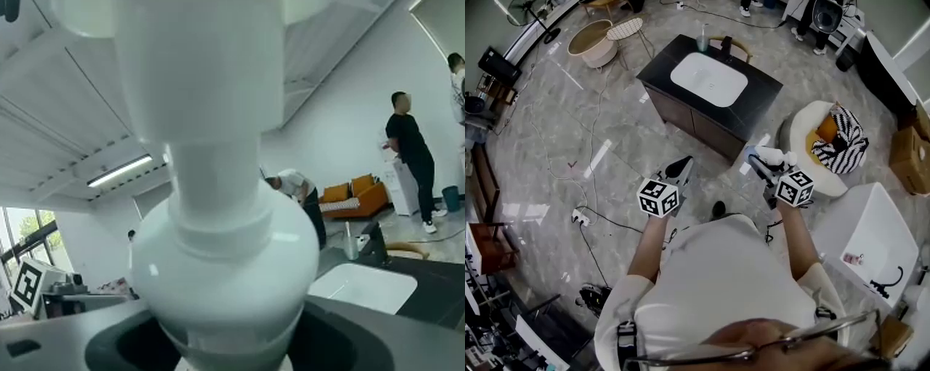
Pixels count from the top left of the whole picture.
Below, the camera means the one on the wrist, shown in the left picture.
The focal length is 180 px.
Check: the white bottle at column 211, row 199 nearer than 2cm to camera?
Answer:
no
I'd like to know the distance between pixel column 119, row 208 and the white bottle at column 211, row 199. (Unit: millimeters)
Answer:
5135mm
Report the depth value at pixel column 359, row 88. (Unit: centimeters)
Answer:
254.0cm
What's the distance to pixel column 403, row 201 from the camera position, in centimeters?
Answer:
208.0cm
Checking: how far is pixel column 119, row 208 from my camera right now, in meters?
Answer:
4.250m
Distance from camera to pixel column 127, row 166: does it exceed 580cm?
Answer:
no
